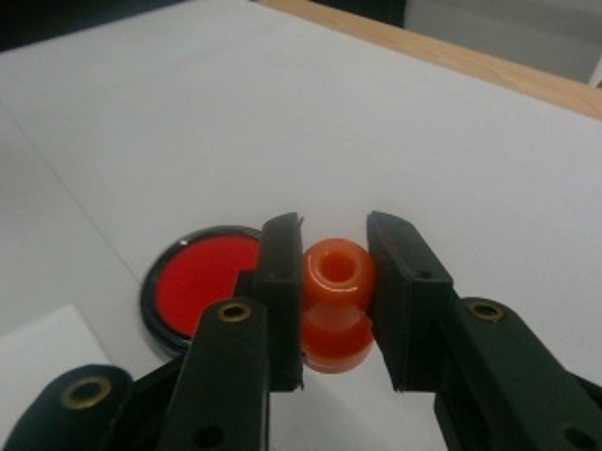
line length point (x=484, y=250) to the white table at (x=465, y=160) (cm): 7.5
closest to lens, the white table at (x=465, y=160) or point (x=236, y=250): point (x=236, y=250)
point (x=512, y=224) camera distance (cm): 21.2
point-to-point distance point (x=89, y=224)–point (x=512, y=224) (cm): 22.6
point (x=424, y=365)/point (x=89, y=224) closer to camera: point (x=424, y=365)
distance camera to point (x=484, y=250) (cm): 20.0
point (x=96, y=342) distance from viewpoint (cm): 17.0
